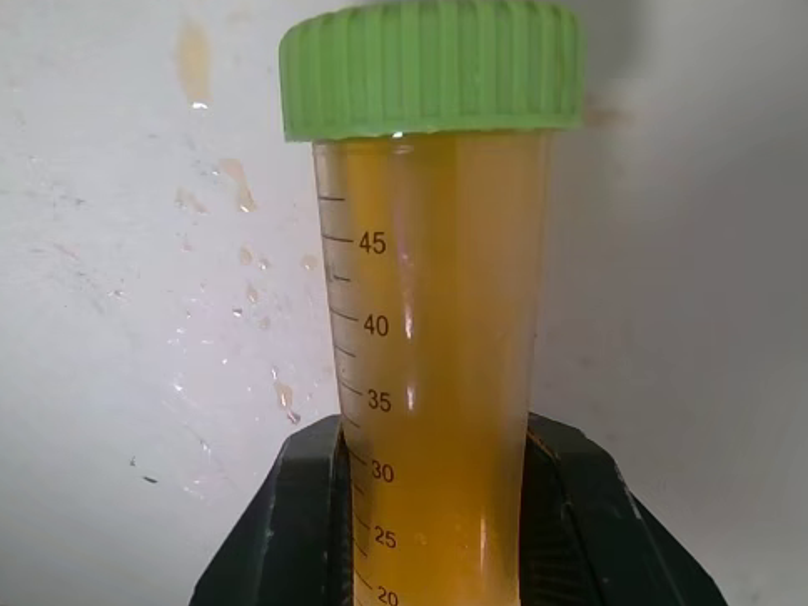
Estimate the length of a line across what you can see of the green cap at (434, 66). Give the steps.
True size ≈ 3.1 cm
Edges: (280, 74), (582, 59)
Size in pixels = √((582 - 280)² + (74 - 59)²) = 302 px
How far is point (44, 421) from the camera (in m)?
0.118
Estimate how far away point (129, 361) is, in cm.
11.2
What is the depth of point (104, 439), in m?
0.118
